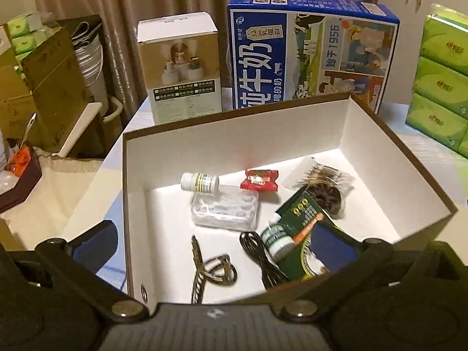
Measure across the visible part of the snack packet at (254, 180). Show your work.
Physical span ≈ 4.5 cm
Edges: (243, 180), (275, 181)
Apparent span = √((275 - 243)² + (181 - 180)²) = 32 px
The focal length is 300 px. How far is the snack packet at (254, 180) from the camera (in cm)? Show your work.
Distance = focal length · physical span / apparent span = 300 · 4.5 / 32 = 42.2 cm
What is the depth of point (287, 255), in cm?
33.3
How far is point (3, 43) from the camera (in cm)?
106.0
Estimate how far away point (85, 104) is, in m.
1.29
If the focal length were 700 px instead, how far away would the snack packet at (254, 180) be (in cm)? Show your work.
Distance = focal length · physical span / apparent span = 700 · 4.5 / 32 = 98.4 cm
